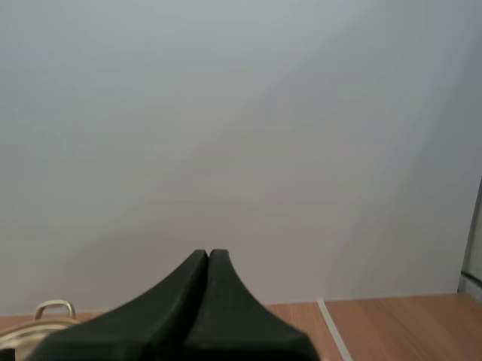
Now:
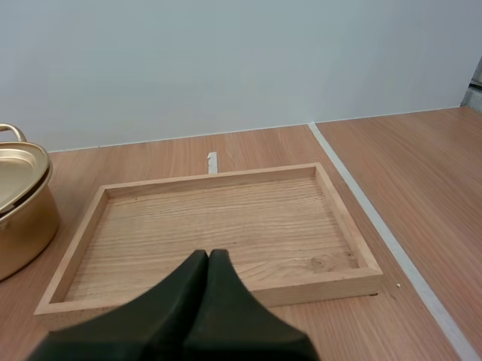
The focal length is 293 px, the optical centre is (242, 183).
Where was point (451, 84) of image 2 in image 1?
[443, 273]
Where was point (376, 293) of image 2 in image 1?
out of view
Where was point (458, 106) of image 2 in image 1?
[455, 292]
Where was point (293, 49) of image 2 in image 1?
[303, 242]
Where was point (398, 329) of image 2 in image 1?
out of view
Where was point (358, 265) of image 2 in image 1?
out of view
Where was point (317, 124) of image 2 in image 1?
[325, 302]
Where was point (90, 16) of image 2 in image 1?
[148, 213]
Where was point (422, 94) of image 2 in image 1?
[418, 279]
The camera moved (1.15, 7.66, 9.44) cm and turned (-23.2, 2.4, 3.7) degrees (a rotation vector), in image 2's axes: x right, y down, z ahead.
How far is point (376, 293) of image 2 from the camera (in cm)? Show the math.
In image 1: out of view, so can't triangulate
Depth by eye ~ 22.9 cm
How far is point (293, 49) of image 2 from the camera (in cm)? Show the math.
In image 1: (303, 242)
Lens distortion: small
Without the rotation = (303, 242) rotated by (23.2, -2.4, -3.7) degrees = (290, 118)
Parallax in y = 118 - 49 = 69 px
Pixels from centre = 118 - 183 = -65 px
Depth = (focal length * move down - pixels from centre * move ahead) / parallax = (293 * 7.66 - (-65) * 9.44) / 69 = (2244.38 - (-613.6)) / 69 = 2857.98 / 69 = 41.4 cm
